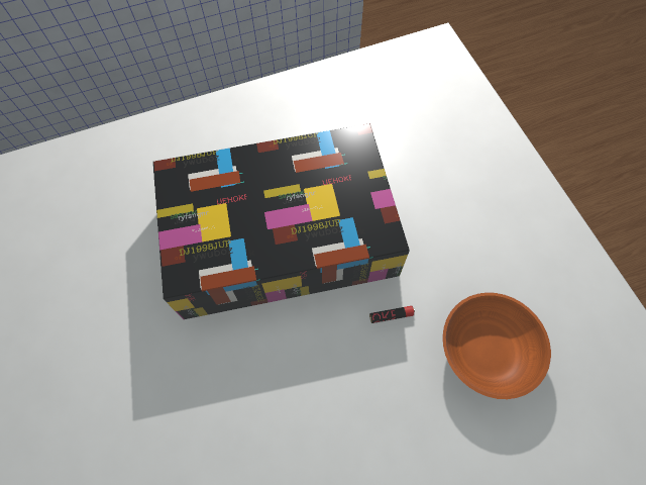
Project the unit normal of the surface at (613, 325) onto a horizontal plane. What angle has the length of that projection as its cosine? 90 degrees.
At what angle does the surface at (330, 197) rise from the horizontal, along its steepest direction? 0 degrees.
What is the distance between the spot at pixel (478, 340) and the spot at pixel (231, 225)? 0.266 metres.
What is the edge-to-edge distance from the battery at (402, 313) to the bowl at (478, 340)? 0.034 metres.
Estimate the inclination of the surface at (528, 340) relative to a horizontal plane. 49 degrees.
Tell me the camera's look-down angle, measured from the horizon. 65 degrees.
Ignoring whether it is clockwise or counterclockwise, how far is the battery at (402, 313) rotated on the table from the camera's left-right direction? 11 degrees.
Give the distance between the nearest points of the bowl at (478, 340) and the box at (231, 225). 0.062 metres.
